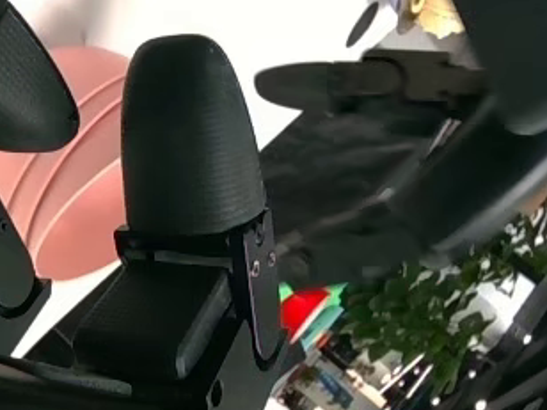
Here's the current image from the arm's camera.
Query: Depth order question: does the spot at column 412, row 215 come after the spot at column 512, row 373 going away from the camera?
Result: no
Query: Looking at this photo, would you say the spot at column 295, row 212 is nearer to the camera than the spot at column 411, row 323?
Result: yes
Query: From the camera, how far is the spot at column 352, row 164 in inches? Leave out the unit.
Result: 42.3
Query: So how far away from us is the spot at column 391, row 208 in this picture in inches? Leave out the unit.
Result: 11.3
